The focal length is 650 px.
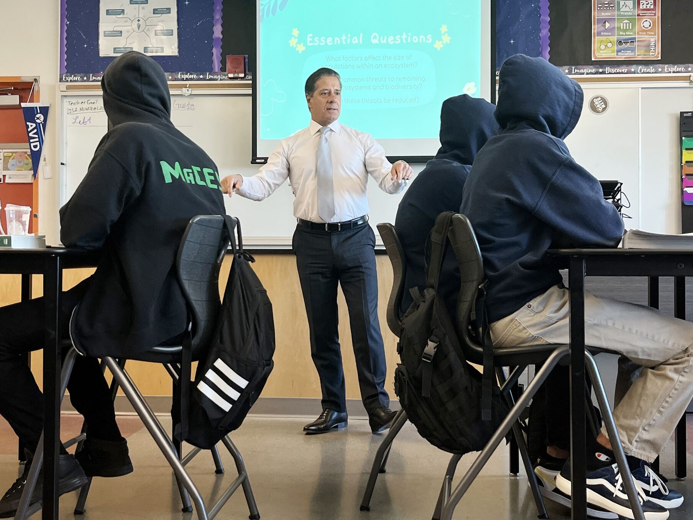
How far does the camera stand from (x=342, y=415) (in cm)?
313

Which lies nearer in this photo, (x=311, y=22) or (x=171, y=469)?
(x=171, y=469)

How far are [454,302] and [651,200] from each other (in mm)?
2392

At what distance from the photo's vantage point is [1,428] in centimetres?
311

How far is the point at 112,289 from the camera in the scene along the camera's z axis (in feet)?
5.38

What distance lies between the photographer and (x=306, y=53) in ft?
12.0

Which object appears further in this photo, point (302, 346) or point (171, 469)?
point (302, 346)

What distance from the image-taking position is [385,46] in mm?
3646

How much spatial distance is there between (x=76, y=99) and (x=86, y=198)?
2.48 m

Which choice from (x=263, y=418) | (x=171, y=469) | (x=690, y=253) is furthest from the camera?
(x=263, y=418)

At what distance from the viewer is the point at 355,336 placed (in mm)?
3070

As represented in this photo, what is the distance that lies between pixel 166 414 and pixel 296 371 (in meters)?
0.75

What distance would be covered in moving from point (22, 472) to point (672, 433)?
2.00m

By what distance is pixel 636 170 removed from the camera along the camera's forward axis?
11.8 ft

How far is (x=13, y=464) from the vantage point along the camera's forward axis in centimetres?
244

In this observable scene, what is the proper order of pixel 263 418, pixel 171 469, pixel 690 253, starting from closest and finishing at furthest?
pixel 690 253
pixel 171 469
pixel 263 418

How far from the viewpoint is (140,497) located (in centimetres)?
203

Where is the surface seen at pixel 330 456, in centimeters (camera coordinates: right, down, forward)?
(-6, 78, 258)

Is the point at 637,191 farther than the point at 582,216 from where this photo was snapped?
Yes

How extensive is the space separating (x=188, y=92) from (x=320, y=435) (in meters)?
2.06

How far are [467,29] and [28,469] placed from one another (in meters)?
2.98

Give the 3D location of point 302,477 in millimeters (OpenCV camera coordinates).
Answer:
(-153, 757, 2268)

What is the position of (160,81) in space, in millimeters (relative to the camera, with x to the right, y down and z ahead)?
(-526, -505, 1843)
